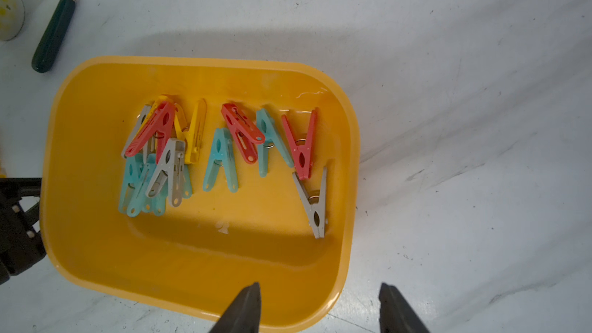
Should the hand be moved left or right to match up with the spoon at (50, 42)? I'd say left.
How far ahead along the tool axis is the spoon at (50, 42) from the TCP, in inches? The spoon at (50, 42): 9.0 in.
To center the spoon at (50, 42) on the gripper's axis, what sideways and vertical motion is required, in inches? Shift 11.8 in left and 3.0 in up.
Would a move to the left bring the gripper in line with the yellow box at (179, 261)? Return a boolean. True
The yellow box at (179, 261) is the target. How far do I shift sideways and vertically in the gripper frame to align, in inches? Shift 5.0 in left and 3.3 in down.
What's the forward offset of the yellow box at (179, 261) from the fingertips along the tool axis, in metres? 0.094 m from the fingertips.
